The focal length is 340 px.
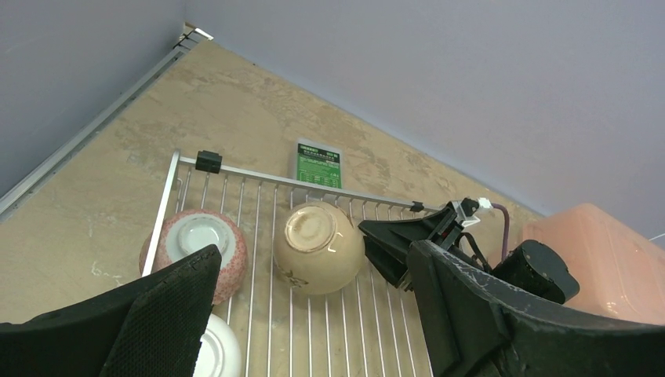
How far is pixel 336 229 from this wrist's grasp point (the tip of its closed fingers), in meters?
0.25

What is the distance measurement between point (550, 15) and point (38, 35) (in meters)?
0.70

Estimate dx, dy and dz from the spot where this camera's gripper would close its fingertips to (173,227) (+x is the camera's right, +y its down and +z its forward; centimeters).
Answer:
(-15.8, 1.1, 19.2)

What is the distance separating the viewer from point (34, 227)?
376 mm

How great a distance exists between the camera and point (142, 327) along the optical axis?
0.276ft

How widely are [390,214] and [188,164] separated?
0.34 m

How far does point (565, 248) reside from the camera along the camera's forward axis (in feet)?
1.59

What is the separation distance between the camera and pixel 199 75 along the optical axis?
0.60 metres

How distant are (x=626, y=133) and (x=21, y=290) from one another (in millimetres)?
964

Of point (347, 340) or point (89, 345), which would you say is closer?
point (89, 345)

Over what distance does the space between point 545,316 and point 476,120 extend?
27.54 inches

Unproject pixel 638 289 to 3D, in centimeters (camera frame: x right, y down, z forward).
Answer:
(38.7, 12.5, 42.8)

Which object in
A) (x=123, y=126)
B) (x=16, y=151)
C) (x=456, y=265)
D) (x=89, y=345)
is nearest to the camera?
(x=89, y=345)

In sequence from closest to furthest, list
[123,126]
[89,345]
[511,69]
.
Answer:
[89,345] → [123,126] → [511,69]

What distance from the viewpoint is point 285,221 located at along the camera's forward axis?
0.40m

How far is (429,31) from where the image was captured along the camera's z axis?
1.939ft

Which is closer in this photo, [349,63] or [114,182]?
[114,182]

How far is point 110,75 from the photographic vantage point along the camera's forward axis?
0.51 meters

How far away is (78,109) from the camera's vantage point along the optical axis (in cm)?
47.2

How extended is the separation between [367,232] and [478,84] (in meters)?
0.41

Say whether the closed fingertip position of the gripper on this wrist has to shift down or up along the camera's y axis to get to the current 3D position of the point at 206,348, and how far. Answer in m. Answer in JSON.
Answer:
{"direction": "down", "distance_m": 0.115}

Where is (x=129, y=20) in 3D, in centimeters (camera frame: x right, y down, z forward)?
(-31.7, -26.2, 50.8)

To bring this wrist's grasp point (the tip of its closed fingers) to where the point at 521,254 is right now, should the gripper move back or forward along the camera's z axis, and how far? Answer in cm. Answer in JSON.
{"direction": "forward", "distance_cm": 14.9}

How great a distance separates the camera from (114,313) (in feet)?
0.24

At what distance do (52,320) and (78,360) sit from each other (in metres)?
0.01

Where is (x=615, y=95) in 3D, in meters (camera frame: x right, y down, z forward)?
(0.503, -0.174, 0.602)

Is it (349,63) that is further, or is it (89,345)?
(349,63)
